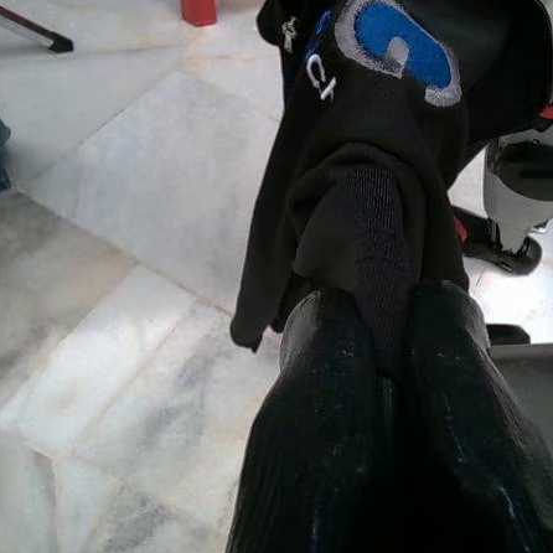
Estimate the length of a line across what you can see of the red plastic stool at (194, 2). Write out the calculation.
Physical size ~ 5.4 cm
Opposite edges: (181, 3), (213, 1)
Apparent size = sqrt((213 - 181)**2 + (3 - 1)**2) = 32 px
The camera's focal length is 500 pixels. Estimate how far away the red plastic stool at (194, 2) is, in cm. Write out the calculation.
Depth = focal length * physical size / apparent size = 500 * 5.4 / 32 = 84.4 cm
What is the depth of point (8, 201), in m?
0.753
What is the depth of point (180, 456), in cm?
68.1
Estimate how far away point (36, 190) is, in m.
0.760
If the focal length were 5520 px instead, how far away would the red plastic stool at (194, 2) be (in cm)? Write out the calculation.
Depth = focal length * physical size / apparent size = 5520 * 5.4 / 32 = 931.5 cm
